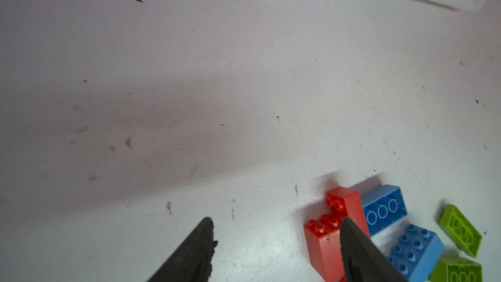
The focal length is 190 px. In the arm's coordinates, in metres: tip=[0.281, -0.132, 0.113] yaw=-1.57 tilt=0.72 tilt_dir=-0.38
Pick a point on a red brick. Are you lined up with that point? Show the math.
Red brick: pixel (324, 247)
Where the gripper would land if lowered vertically: (242, 196)
Gap right in the image ≈ 0.072 m
Gap up in the image ≈ -0.042 m
Image right, in the arm's axes = (cos(yaw), sin(yaw)) = (cos(-1.57), sin(-1.57)) = (0.001, -1.000)
Image up, in the arm's axes = (-sin(yaw), cos(yaw)) = (1.000, 0.001)
Move = gap right * image right + gap up * image up = 0.072 * (0.001, -1.000) + (-0.042) * (1.000, 0.001) = (-0.042, -0.072) m
Goal = tip + move = (0.281, -0.132) + (-0.042, -0.072) = (0.239, -0.204) m
Length of the move = sqrt((-0.042)^2 + (-0.072)^2) = 0.083 m
Lined up (within 0.02 m)? 0.083 >= 0.02, so no
